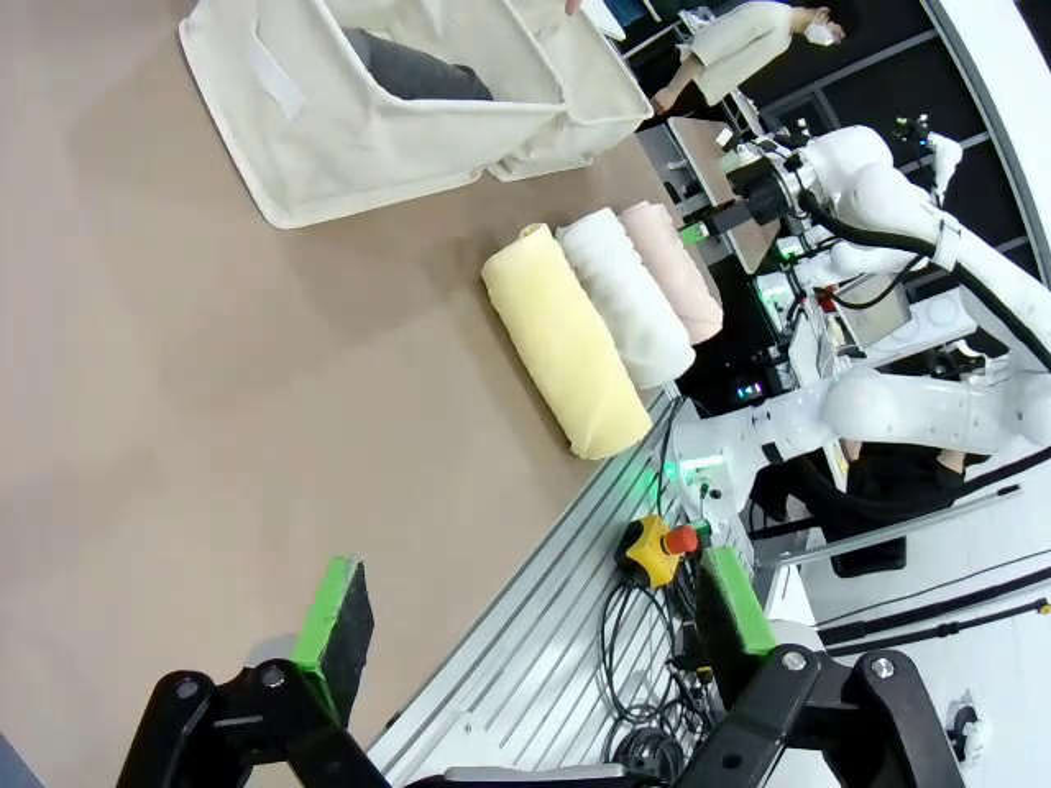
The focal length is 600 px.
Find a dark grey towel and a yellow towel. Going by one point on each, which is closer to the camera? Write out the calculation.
Dark grey towel: pixel (406, 73), depth ≈ 43.3 cm
Yellow towel: pixel (564, 343), depth ≈ 51.8 cm
Comparison: 43.3 < 51.8
Closer to the camera: dark grey towel
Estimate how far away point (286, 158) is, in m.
0.357
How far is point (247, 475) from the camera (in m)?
0.320
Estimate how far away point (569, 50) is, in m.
0.762
